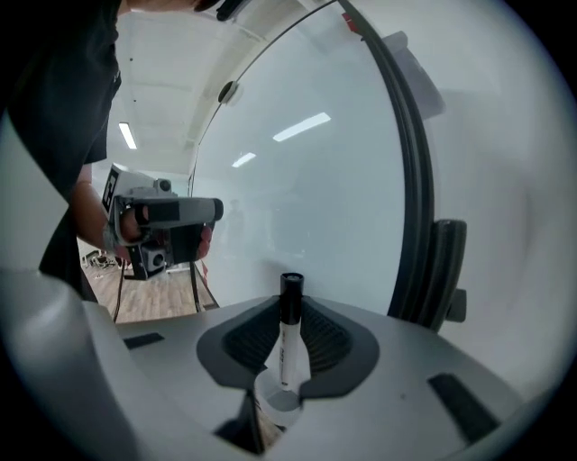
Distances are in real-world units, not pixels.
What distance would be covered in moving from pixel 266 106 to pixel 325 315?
0.329 meters

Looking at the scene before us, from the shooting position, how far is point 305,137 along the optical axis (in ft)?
0.479

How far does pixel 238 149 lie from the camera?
0.286 m

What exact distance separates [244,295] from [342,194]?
0.263 metres

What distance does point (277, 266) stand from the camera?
18.4 cm

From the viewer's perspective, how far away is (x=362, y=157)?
0.332 feet

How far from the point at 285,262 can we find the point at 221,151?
437mm

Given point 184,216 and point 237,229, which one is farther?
point 237,229

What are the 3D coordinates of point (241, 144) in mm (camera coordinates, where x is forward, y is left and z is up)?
(275, 115, 202)

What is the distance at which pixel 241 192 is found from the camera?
0.264 meters

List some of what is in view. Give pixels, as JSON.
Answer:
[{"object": "whiteboard marker", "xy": [285, 346]}]

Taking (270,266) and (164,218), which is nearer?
(164,218)

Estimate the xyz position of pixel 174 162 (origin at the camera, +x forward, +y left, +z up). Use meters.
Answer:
(3.451, 3.887, 2.302)

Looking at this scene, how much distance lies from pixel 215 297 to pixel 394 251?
0.555 m

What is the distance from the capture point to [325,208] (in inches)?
5.12

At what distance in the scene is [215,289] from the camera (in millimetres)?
420

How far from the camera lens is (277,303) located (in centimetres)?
10.0

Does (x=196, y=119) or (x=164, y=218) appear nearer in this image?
(x=164, y=218)
